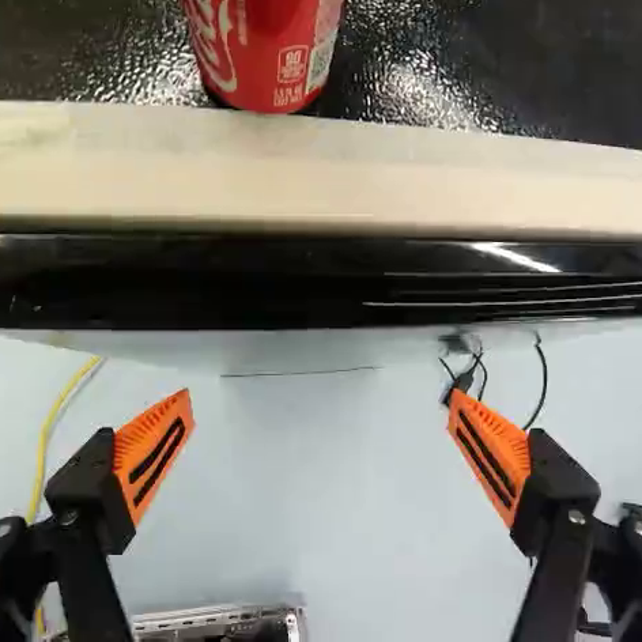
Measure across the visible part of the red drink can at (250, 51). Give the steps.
Actual span ≈ 5.9 cm
Edges: (193, 51), (333, 51)
Apparent span = 333 - 193 = 140 px
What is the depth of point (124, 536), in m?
0.119
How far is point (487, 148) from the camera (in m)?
0.168
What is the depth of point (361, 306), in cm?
15.0
